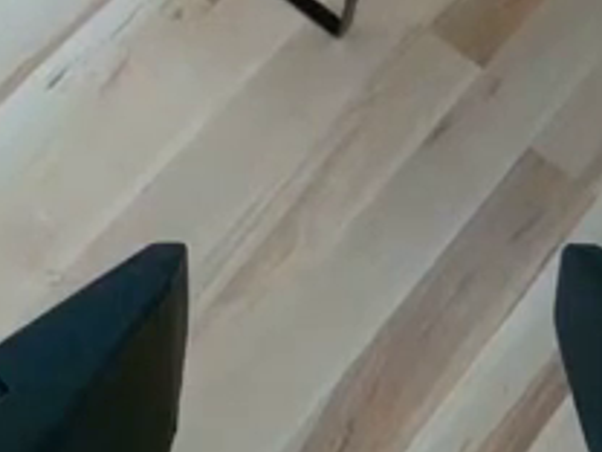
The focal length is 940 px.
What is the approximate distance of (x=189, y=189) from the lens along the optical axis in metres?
0.478

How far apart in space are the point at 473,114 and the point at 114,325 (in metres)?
0.433

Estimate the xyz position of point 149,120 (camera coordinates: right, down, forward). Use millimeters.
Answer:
(-79, -56, 486)

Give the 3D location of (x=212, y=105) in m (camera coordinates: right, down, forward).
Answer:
(-0.047, -0.064, 0.491)

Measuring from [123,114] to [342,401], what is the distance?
0.599 feet

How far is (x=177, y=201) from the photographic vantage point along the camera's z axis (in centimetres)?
47.6

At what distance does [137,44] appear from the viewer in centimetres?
49.8

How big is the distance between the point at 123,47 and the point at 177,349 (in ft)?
1.364

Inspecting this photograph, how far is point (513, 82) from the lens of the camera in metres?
0.503

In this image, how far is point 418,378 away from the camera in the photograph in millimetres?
460

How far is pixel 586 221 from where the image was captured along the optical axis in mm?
484

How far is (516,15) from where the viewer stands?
0.513 m

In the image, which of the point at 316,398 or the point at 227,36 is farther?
the point at 227,36

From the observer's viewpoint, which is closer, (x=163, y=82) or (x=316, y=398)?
(x=316, y=398)

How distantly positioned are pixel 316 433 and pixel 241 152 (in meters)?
0.144

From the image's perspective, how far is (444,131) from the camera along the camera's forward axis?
0.493 m

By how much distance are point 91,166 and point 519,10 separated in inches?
9.79

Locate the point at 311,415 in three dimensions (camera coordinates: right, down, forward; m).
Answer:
(0.005, 0.088, 0.453)

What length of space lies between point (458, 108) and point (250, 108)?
0.111m

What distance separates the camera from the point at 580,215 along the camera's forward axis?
48.4 centimetres
